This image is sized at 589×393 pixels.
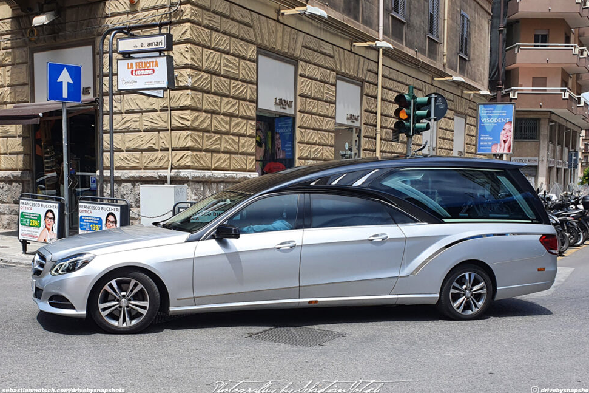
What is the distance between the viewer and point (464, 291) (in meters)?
6.24

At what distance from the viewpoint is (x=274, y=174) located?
6576 mm

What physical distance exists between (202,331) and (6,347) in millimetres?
1699

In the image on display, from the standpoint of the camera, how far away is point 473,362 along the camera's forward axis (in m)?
4.80

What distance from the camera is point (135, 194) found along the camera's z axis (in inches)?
509

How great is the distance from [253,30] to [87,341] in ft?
33.0

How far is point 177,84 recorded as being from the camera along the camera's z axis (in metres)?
12.3

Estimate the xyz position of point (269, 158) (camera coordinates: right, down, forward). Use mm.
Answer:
(-659, -997, 15357)

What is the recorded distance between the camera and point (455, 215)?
6.29m

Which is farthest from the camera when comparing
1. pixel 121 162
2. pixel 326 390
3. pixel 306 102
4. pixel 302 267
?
pixel 306 102

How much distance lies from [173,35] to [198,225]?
24.9ft

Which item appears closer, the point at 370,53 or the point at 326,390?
the point at 326,390

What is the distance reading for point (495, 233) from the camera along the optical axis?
20.6 ft

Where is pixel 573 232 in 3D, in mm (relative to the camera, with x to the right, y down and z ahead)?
(7041, 903, 14561)

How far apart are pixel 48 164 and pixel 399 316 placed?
456 inches

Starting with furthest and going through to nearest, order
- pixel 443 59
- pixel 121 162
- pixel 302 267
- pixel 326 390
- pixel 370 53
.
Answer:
pixel 443 59
pixel 370 53
pixel 121 162
pixel 302 267
pixel 326 390

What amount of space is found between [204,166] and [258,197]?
275 inches

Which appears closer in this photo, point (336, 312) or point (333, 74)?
point (336, 312)

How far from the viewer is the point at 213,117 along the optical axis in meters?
12.8

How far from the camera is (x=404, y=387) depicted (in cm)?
420

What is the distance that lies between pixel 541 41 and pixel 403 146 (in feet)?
80.0

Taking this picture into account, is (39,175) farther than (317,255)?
Yes

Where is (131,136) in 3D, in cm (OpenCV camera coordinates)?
(-362, -134, 1292)
